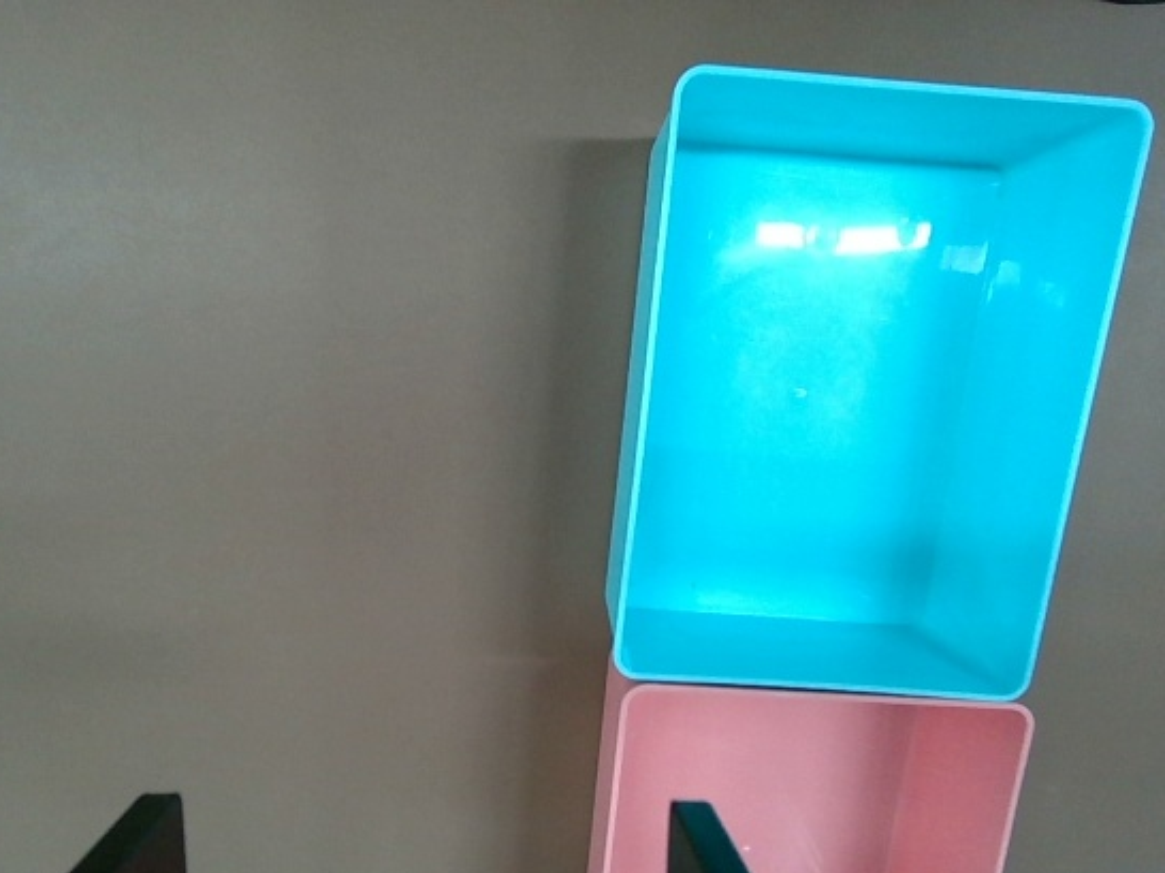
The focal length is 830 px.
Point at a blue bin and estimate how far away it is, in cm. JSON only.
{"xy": [882, 265], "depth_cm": 51.4}
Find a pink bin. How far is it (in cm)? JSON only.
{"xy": [863, 805], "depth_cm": 58.6}
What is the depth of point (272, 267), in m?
0.513
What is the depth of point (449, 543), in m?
0.550
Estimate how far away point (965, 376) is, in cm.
52.7
